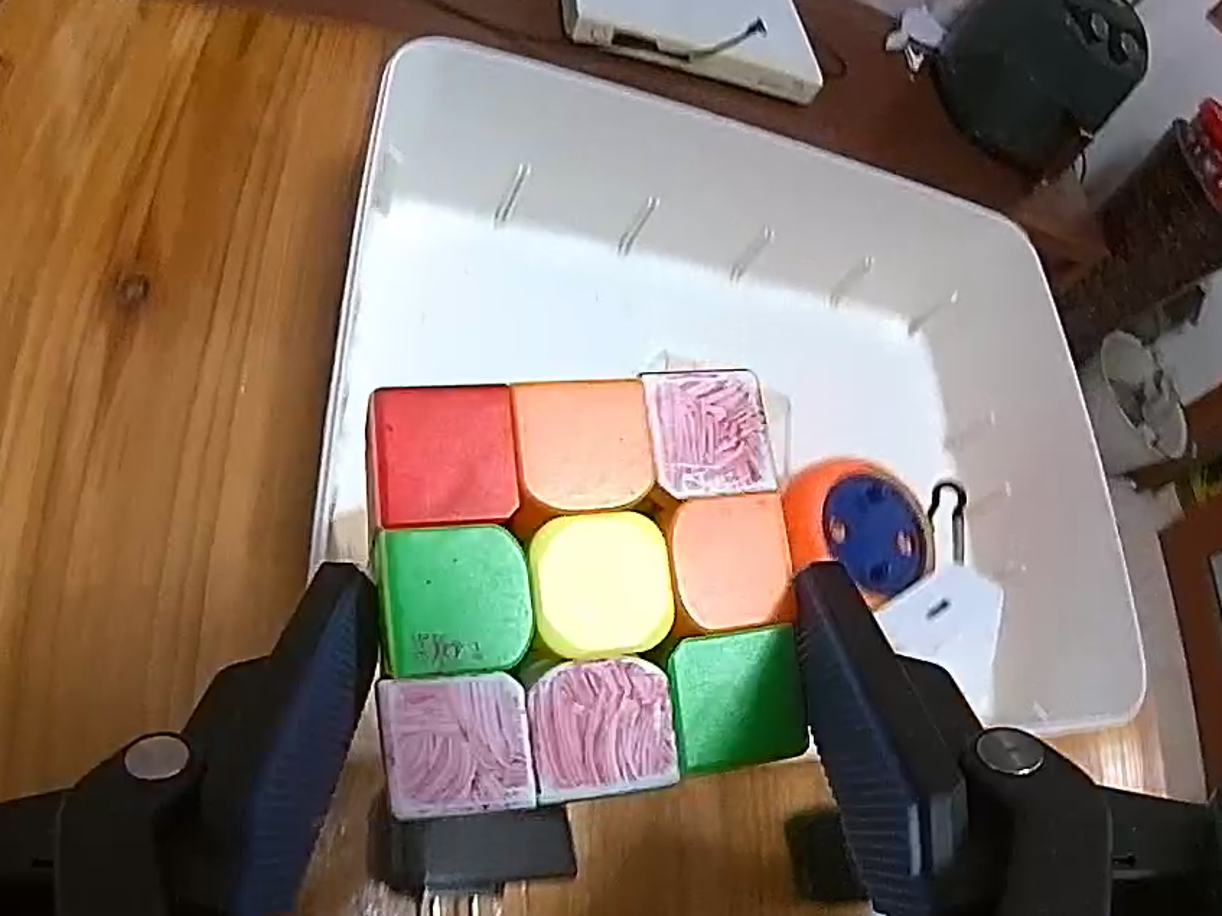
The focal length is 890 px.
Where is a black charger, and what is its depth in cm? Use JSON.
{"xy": [479, 847], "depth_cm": 23.2}
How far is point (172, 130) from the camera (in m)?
0.346
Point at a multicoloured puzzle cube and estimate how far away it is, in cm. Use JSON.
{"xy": [580, 580], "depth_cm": 10.3}
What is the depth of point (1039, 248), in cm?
117.6
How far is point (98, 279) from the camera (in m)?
0.301
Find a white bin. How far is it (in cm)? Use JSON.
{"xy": [717, 270], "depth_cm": 41.3}
